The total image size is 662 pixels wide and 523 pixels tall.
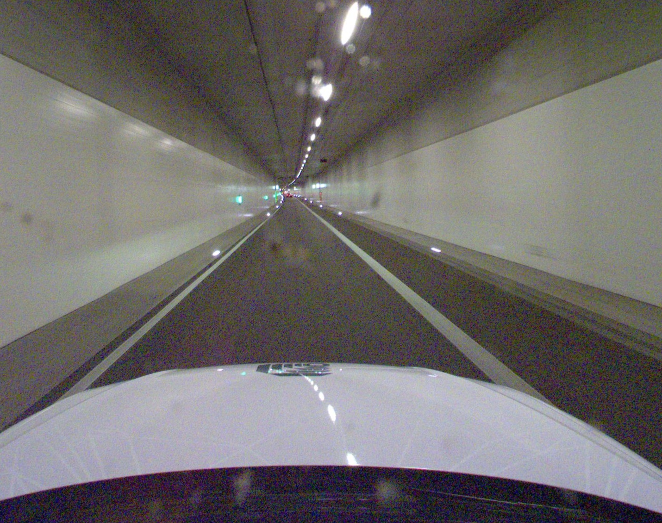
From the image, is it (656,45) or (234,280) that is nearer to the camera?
(656,45)

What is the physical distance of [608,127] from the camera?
21.6 feet

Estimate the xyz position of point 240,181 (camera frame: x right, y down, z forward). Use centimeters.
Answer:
(-515, -437, 2419)

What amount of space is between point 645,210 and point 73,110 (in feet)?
25.2

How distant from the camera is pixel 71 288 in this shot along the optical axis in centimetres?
578

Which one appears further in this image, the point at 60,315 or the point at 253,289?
the point at 253,289

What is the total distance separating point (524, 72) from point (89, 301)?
8.60 metres

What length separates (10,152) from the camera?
437 cm

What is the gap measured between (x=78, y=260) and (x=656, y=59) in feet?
25.7

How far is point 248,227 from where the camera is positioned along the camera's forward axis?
21416mm

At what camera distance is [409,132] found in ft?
56.4

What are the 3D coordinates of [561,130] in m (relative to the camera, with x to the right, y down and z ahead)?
(3.79, -2.18, 7.66)

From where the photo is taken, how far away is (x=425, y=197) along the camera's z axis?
51.5 feet

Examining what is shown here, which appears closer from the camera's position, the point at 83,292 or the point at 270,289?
the point at 83,292

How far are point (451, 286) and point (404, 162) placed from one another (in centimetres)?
1119

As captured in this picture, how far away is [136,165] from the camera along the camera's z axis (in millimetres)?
8089

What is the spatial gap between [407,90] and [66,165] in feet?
40.2

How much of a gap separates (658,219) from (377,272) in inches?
176

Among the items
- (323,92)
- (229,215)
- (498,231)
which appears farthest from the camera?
(229,215)

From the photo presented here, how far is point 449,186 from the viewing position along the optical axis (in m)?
13.2

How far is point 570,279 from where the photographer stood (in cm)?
793

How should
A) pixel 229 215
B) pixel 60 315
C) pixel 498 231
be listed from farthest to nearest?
pixel 229 215, pixel 498 231, pixel 60 315

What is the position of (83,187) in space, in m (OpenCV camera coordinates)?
(-3.56, -1.03, 6.00)
